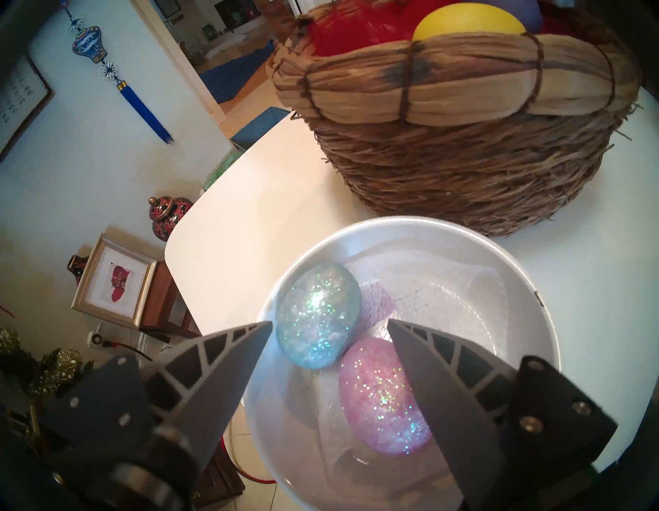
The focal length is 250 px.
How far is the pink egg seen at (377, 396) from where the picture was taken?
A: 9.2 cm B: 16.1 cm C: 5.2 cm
A

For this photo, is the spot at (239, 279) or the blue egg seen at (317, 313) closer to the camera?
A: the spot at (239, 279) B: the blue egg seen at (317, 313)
B

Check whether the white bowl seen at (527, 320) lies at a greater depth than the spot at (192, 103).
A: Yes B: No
B

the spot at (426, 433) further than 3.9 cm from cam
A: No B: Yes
B

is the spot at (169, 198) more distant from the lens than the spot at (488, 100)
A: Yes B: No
A

